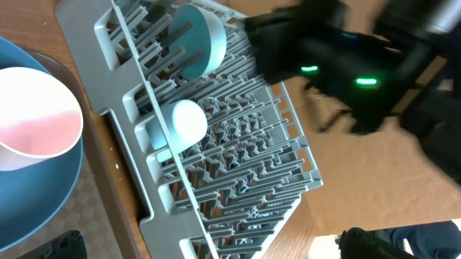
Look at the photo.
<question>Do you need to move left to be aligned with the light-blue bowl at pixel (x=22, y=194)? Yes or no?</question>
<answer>Yes</answer>
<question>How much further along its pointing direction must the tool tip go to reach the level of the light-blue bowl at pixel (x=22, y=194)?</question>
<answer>About 13.8 cm</answer>
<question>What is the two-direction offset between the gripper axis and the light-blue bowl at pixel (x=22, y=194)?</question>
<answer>18.0 cm to the left, 8.0 cm down</answer>
